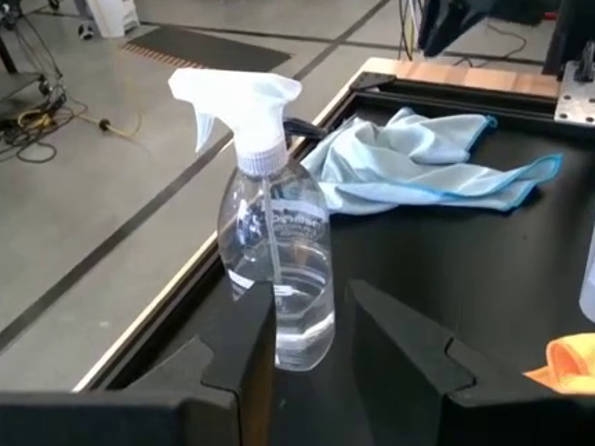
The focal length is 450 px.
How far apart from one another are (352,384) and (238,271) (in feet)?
0.50

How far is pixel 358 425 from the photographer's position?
14.04 inches

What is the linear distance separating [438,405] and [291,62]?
10.228ft

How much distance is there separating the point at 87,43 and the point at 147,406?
4.28 m

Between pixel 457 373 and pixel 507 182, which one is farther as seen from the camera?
pixel 507 182

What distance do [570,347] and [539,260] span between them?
0.446 feet

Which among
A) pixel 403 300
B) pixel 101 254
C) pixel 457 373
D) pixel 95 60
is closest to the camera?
pixel 457 373

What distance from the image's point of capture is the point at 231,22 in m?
3.65

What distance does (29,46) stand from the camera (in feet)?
11.72

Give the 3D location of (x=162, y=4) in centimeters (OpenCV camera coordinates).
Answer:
(-130.9, -210.8, 421.9)

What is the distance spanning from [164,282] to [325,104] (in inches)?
55.72

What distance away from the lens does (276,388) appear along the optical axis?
0.39 meters

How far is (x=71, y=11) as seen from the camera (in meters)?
4.33

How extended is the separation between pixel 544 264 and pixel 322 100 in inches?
87.69

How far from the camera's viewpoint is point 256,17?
3704 millimetres

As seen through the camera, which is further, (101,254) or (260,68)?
(260,68)

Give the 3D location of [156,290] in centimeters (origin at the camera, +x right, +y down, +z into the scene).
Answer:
(-51.4, 24.6, 160.0)

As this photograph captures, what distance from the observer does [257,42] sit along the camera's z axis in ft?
10.83

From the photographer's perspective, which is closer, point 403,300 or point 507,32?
point 403,300

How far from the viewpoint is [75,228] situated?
6.258 feet

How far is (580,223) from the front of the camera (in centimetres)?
49.4

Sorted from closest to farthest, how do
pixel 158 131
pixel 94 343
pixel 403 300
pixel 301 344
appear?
pixel 301 344 < pixel 403 300 < pixel 94 343 < pixel 158 131

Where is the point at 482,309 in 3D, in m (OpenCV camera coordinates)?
(0.171, 0.081, 0.425)
